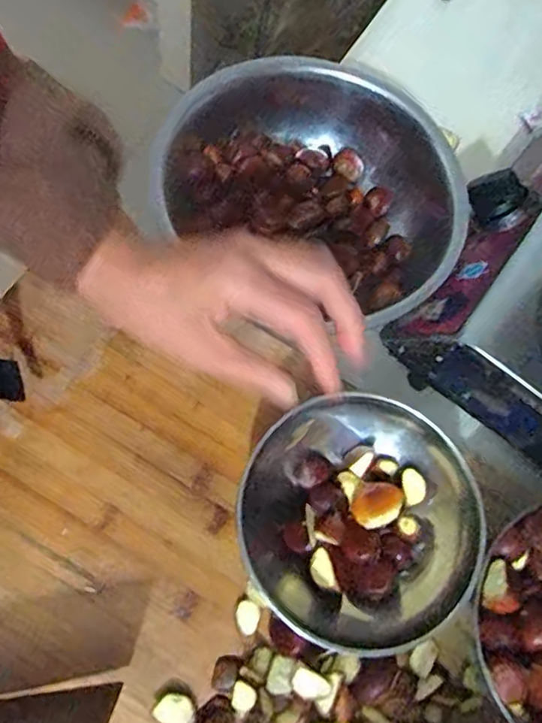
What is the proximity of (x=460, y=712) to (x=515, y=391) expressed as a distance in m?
0.210

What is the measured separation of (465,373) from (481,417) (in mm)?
57

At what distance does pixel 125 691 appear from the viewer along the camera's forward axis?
35.5 cm

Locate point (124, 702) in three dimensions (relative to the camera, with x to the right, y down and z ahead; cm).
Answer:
(-9.1, 21.0, 35.4)

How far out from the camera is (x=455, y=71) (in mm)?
943

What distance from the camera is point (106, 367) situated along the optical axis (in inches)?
16.67

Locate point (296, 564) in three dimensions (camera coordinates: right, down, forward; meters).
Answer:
(0.016, 0.133, 0.375)

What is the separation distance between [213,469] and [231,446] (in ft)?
0.067

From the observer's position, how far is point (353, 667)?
356mm

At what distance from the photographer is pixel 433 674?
375mm

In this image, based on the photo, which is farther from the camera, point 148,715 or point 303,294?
point 148,715

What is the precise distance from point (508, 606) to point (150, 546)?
22.8cm

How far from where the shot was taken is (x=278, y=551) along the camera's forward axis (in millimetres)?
379

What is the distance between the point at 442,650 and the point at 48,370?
0.337 meters

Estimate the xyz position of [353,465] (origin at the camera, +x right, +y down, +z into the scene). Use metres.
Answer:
(0.056, 0.071, 0.392)

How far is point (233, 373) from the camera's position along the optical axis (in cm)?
30.1

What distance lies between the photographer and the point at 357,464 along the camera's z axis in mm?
391

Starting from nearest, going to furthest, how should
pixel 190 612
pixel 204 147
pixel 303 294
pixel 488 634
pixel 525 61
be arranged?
pixel 303 294
pixel 488 634
pixel 190 612
pixel 204 147
pixel 525 61

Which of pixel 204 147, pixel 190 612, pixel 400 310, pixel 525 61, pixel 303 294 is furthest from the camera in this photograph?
pixel 525 61

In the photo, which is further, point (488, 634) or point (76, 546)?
point (76, 546)

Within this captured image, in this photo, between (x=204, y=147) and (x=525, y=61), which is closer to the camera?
(x=204, y=147)

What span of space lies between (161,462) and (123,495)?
0.034 m

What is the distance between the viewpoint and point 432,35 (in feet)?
3.100
